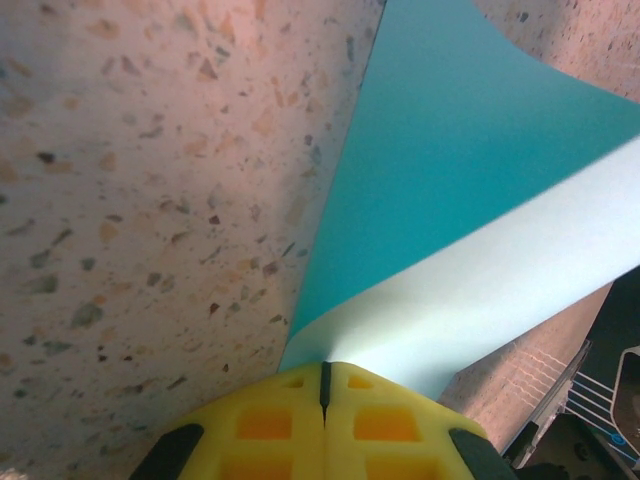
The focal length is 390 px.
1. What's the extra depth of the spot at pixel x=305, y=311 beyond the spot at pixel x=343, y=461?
27 mm.
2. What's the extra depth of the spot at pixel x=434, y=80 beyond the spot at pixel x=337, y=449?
20 mm.
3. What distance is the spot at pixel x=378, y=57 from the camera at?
About 66 mm from the camera.
